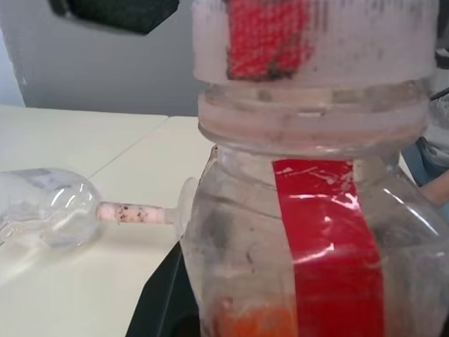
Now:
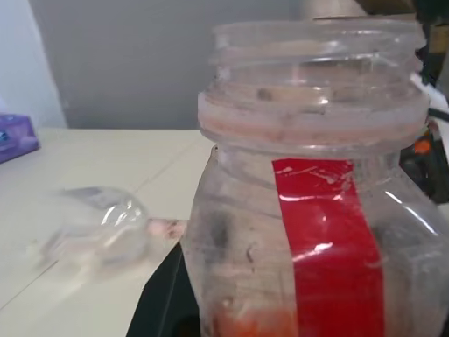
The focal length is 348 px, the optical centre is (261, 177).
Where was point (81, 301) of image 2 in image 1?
[26, 283]
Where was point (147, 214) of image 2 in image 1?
[99, 198]
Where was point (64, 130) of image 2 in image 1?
[20, 109]
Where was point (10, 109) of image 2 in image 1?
out of view
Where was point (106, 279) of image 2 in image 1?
[54, 261]
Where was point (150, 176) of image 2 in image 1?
[109, 160]
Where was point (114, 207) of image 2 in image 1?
[64, 190]
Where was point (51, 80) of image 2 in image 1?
[6, 54]
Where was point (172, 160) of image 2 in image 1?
[133, 145]
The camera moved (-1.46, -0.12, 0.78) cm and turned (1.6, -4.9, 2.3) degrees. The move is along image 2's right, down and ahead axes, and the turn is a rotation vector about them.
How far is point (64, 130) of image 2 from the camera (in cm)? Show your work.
In image 1: (20, 109)
Lens distortion: small
Corrected for the turn = (20, 109) rotated by (-1.6, 4.9, -2.3) degrees = (60, 131)
Disparity in x = 60 - 64 = -4 px, too small to triangulate
Depth ≈ 74.0 cm
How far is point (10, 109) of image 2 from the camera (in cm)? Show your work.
In image 1: out of view, so can't triangulate
Depth ≈ 70.3 cm
